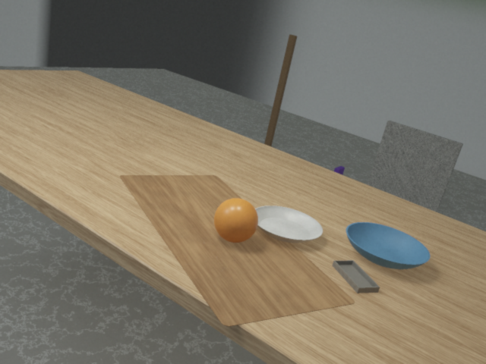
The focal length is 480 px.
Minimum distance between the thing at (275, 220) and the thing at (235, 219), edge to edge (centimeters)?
approx. 1.8cm

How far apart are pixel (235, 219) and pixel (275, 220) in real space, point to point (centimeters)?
approx. 16.4cm

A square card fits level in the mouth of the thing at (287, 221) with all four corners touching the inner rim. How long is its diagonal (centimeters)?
approx. 12.8cm

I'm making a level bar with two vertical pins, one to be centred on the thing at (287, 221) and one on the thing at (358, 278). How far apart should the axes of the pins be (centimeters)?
approx. 16.0cm

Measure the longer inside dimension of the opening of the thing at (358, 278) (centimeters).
approx. 7.3cm

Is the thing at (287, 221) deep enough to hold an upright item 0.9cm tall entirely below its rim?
yep

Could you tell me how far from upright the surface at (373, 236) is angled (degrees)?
approx. 53°

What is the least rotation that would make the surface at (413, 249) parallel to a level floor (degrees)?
approx. 47°

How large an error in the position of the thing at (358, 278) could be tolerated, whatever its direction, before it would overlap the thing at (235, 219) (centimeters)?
approx. 13.6cm

